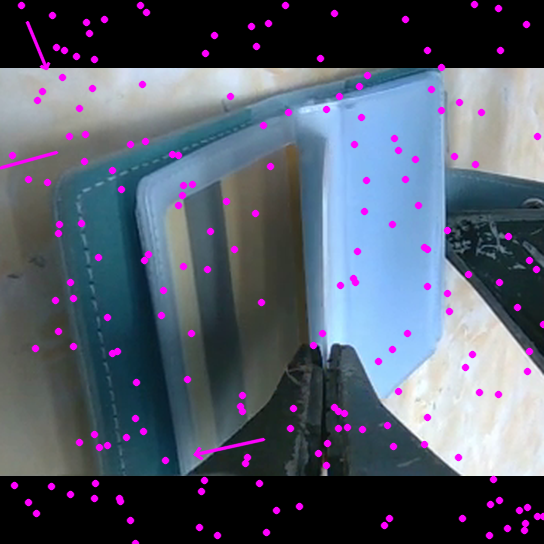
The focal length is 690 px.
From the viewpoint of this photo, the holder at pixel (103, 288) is 13 cm away.
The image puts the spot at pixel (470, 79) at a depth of 26 cm.
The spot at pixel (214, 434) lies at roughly 16 cm from the camera.
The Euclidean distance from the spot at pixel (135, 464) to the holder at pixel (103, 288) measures 4 cm.
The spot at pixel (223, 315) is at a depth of 16 cm.
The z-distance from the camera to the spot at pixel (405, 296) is 22 cm.
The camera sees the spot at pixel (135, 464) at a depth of 14 cm.
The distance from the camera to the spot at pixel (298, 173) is 18 cm.
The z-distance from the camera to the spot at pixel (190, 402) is 15 cm.
